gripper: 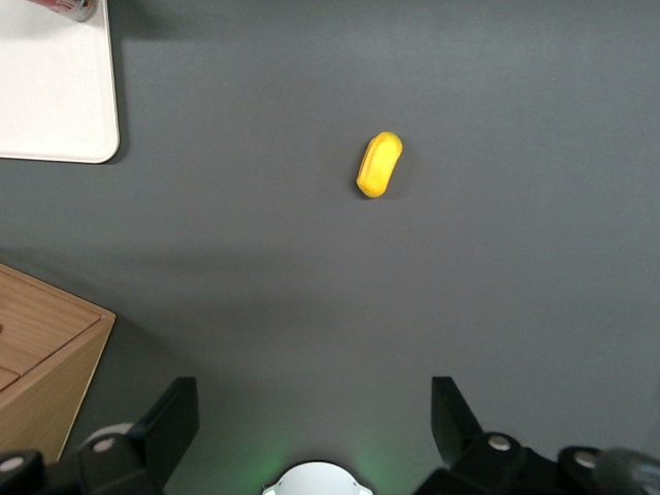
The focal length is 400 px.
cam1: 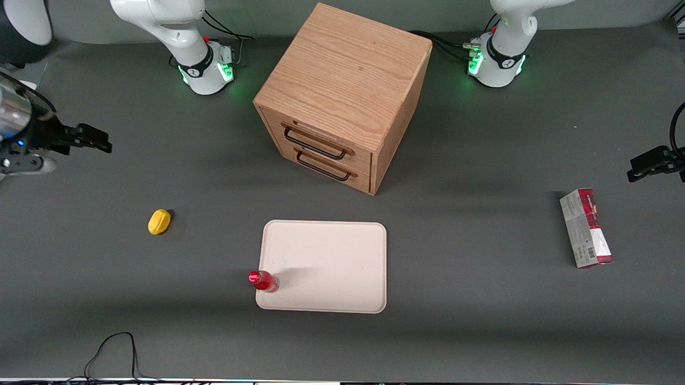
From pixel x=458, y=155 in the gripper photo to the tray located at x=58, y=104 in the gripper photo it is 20.3 inches.
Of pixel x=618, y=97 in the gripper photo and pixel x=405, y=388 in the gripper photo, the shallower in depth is pixel x=618, y=97 in the gripper photo.
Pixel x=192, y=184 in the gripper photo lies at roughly 20.8 inches from the camera.
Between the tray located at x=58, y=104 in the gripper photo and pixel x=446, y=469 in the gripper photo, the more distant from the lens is the tray located at x=58, y=104 in the gripper photo.
